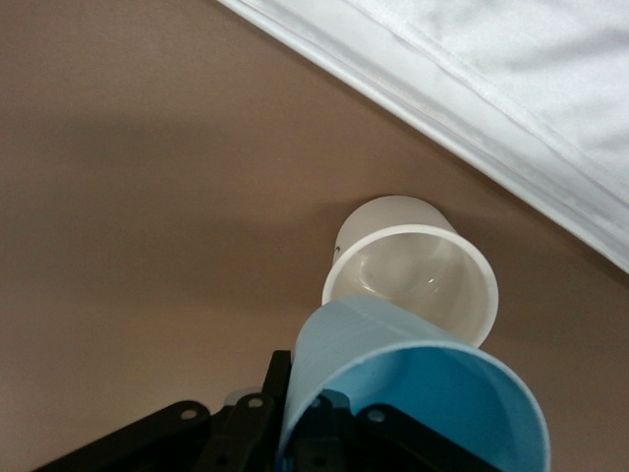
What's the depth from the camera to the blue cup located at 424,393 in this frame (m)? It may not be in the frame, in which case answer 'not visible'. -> About 0.163 meters
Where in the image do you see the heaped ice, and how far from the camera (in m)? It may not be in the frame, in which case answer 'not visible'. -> not visible
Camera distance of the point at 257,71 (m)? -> About 0.254 meters
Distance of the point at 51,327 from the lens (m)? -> About 0.347 meters
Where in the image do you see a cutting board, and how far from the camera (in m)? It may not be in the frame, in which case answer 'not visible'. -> not visible
